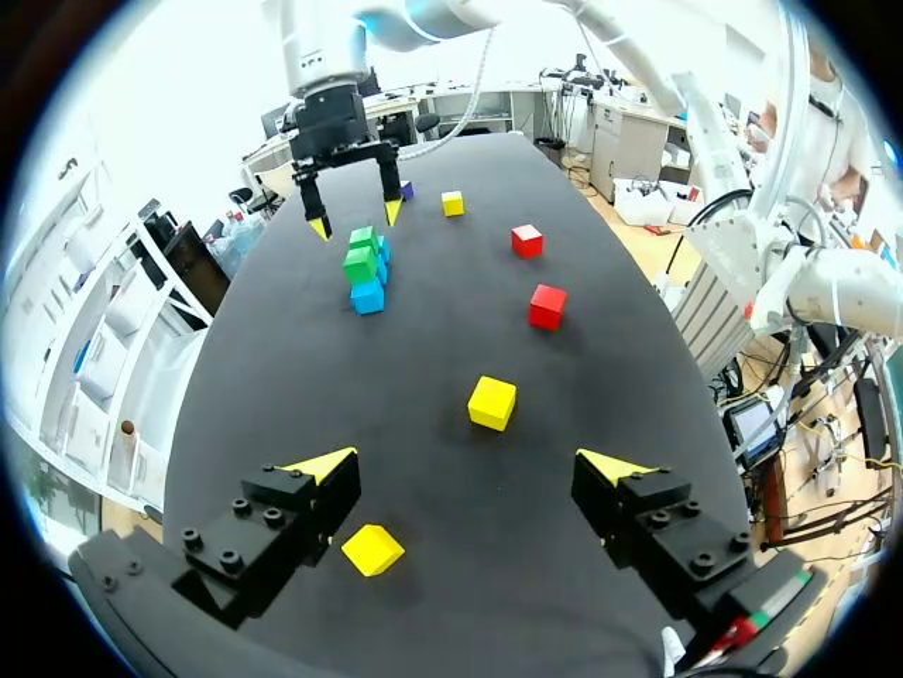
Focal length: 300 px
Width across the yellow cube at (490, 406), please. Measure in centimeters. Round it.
3 centimeters
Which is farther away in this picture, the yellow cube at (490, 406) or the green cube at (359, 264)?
The green cube
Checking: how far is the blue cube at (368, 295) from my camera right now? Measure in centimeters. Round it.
32 centimeters
